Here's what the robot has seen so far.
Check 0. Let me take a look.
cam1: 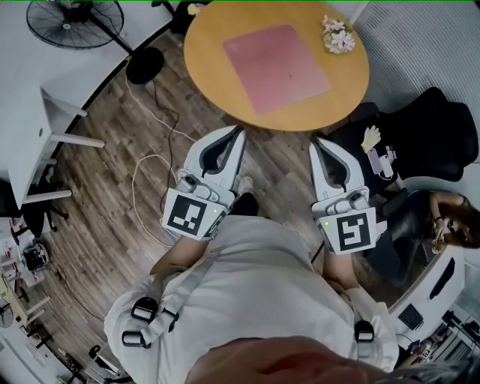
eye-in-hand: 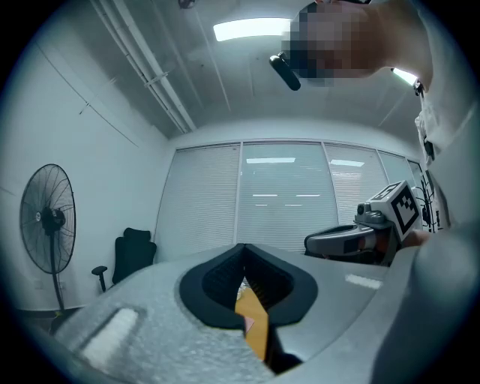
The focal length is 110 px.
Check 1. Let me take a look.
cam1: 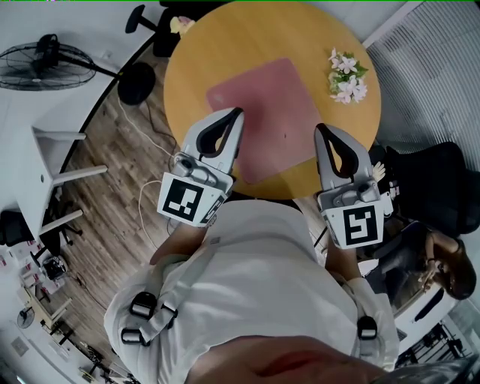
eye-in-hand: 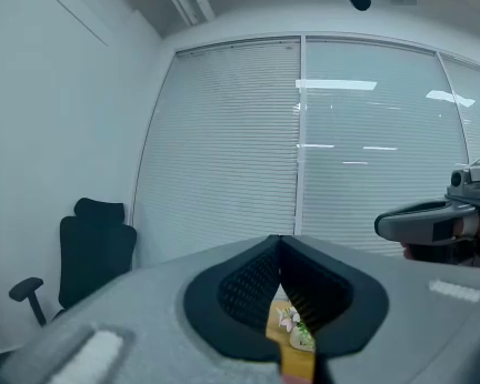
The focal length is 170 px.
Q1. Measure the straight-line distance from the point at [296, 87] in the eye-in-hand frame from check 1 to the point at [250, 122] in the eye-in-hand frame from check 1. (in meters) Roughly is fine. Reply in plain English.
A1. The 3D distance between the point at [296, 87] in the eye-in-hand frame from check 1 and the point at [250, 122] in the eye-in-hand frame from check 1 comes to 0.4 meters.

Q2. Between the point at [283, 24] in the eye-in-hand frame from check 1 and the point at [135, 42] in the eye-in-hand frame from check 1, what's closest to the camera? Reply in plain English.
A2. Comparing how far the point at [283, 24] in the eye-in-hand frame from check 1 and the point at [135, 42] in the eye-in-hand frame from check 1 are from the camera, the nearer is the point at [283, 24] in the eye-in-hand frame from check 1.

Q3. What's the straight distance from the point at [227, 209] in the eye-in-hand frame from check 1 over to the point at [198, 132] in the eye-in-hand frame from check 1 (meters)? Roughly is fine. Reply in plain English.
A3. A straight line from the point at [227, 209] in the eye-in-hand frame from check 1 to the point at [198, 132] in the eye-in-hand frame from check 1 would be 0.5 meters long.

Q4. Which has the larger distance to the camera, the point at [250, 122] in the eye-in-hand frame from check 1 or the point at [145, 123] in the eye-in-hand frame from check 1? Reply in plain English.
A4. Of the pair the point at [250, 122] in the eye-in-hand frame from check 1 and the point at [145, 123] in the eye-in-hand frame from check 1, the one farther out is the point at [145, 123] in the eye-in-hand frame from check 1.

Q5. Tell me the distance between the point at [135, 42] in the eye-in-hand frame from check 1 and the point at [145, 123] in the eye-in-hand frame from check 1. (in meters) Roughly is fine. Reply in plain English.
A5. The 3D distance between the point at [135, 42] in the eye-in-hand frame from check 1 and the point at [145, 123] in the eye-in-hand frame from check 1 comes to 0.8 meters.

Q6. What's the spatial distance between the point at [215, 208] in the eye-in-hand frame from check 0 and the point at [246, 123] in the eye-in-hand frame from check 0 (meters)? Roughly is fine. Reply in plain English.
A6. From the point at [215, 208] in the eye-in-hand frame from check 0 to the point at [246, 123] in the eye-in-hand frame from check 0 it is 1.3 meters.

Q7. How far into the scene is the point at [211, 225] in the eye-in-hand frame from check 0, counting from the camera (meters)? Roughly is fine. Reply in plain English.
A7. From the lens, the point at [211, 225] in the eye-in-hand frame from check 0 is about 1.2 meters away.

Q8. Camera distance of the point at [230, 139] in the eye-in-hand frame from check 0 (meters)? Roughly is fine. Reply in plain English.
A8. The depth of the point at [230, 139] in the eye-in-hand frame from check 0 is 1.5 meters.

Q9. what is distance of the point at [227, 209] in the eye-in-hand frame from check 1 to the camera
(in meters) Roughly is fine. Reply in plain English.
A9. The camera is separated from the point at [227, 209] in the eye-in-hand frame from check 1 by 0.9 meters.

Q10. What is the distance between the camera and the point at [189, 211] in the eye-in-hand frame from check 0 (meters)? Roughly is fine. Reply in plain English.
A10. The point at [189, 211] in the eye-in-hand frame from check 0 has a depth from the camera of 1.3 meters.

